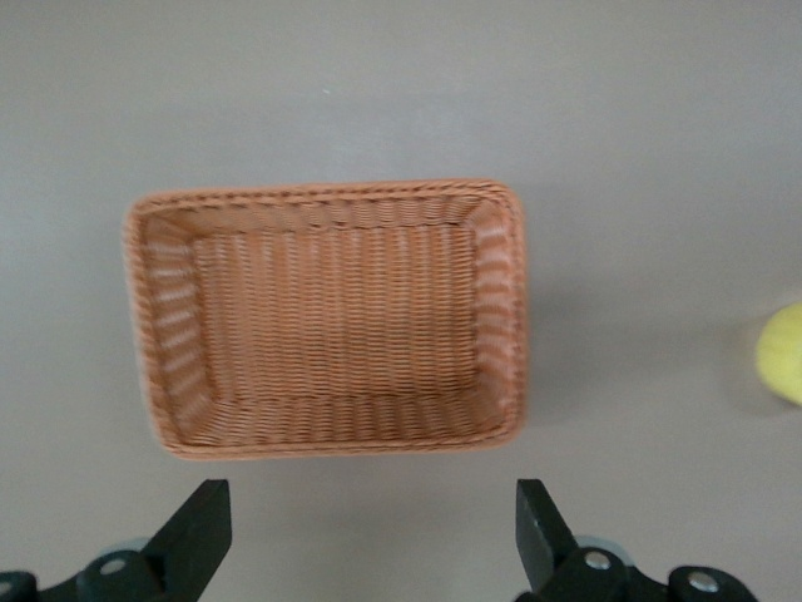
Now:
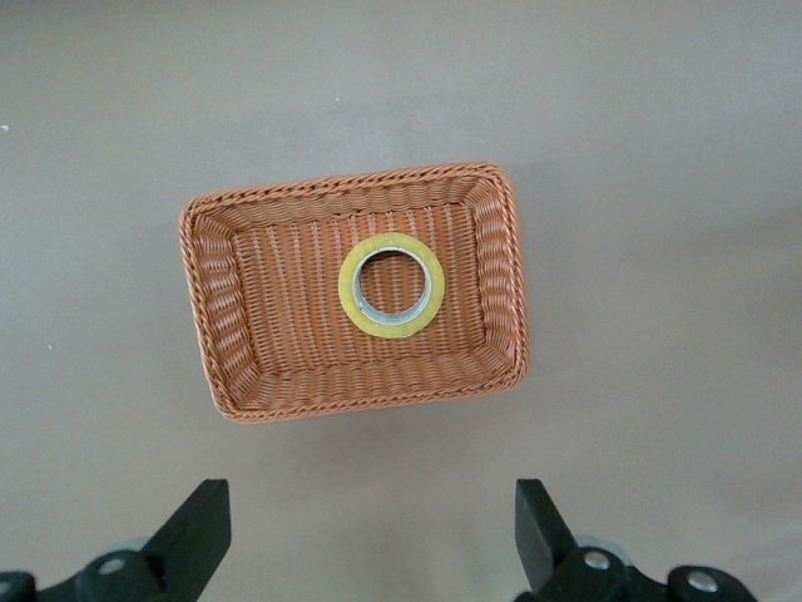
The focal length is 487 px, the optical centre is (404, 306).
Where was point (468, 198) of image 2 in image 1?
[468, 220]
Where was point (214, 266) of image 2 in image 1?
[167, 276]
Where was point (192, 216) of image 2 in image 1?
[141, 217]
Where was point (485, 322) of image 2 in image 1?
[478, 364]
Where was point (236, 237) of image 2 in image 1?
[196, 243]
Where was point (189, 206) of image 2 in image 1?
[138, 205]
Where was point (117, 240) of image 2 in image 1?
[61, 235]
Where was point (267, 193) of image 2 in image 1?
[232, 198]
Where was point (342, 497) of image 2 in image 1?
[300, 544]
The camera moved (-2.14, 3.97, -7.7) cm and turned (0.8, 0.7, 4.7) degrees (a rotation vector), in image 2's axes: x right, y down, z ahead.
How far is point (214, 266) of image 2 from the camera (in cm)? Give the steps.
Match in image 1: (167, 276)
Lens distortion: small
With the camera's turn undone = (167, 276) rotated by (-0.8, -0.7, -4.7) degrees = (158, 303)
Parallax in x = 158 − 214 = -56 px
Pixels from centre = 158 − 404 = -246 px
Depth = (focal length × move right − pixels from centre × move ahead) ÷ parallax = (487 × (-2.14) − (-246) × (-7.7)) ÷ (-56) = (-1042.18 − 1894.2) ÷ (-56) = -2936.38 ÷ (-56) = 52.4 cm
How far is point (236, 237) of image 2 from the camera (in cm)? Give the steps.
Match in image 1: (196, 243)
Lens distortion: small
With the camera's turn undone = (196, 243) rotated by (-0.8, -0.7, -4.7) degrees = (185, 267)
Parallax in x = 185 − 236 = -51 px
Pixels from centre = 185 − 404 = -219 px
Depth = (focal length × move right − pixels from centre × move ahead) ÷ parallax = (487 × (-2.14) − (-219) × (-7.7)) ÷ (-51) = (-1042.18 − 1686.3) ÷ (-51) = -2728.48 ÷ (-51) = 53.5 cm
